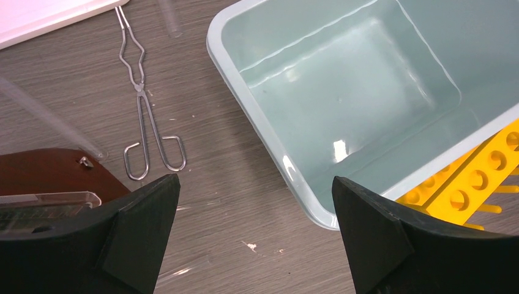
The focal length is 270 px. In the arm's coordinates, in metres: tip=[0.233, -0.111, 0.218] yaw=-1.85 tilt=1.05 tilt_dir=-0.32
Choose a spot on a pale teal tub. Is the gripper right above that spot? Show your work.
Pale teal tub: pixel (373, 82)
Where the gripper would land: (246, 189)
Offset right in the picture ≈ 0.183 m
Offset up in the picture ≈ 0.150 m
Picture right, in the arm's axes = (cos(yaw), sin(yaw)) = (cos(-1.85), sin(-1.85)) = (-0.276, -0.961)
Picture up, in the arm's axes = (-sin(yaw), cos(yaw)) = (0.961, -0.276)
Move = offset right × picture right + offset up × picture up = 0.183 × (-0.276, -0.961) + 0.150 × (0.961, -0.276) = (0.094, -0.217) m
Target = tip + move = (0.233, -0.111) + (0.094, -0.217) = (0.327, -0.328) m
Length of the move = √(0.094² + (-0.217)²) = 0.236 m
Lined up (within 0.02 m)? 0.236 ≥ 0.02, so no
